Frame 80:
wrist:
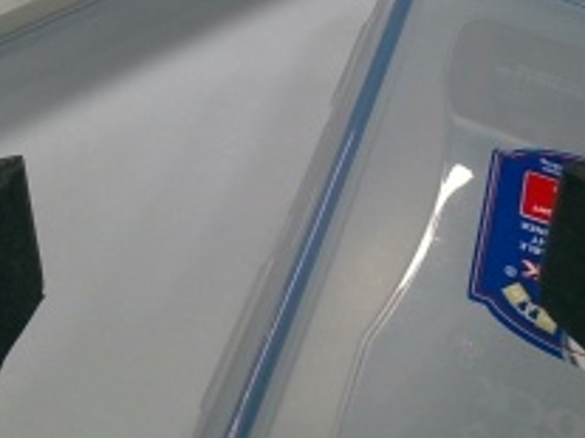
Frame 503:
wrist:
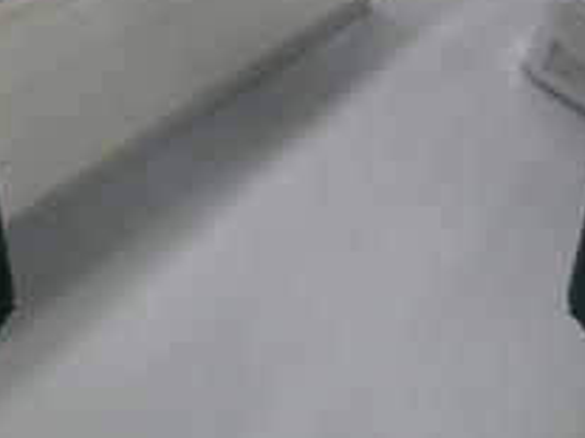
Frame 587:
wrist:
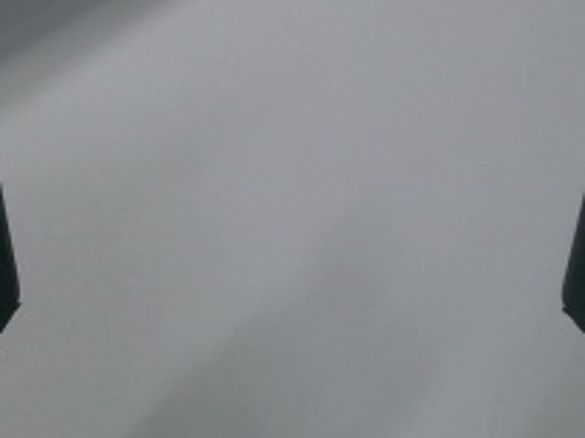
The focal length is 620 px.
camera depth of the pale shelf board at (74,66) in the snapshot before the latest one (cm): 32
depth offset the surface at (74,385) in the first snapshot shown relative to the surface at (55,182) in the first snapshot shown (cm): -3
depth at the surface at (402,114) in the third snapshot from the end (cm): 15
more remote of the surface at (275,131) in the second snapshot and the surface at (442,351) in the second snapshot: surface at (275,131) in the second snapshot
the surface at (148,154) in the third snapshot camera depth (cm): 19
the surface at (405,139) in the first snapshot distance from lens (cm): 15
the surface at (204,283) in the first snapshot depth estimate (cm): 20
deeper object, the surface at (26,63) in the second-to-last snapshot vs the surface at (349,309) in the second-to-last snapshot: surface at (26,63) in the second-to-last snapshot
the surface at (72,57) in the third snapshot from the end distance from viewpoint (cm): 24
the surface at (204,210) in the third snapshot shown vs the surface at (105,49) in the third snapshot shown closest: surface at (204,210) in the third snapshot shown
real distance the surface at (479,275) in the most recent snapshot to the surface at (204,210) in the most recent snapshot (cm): 8
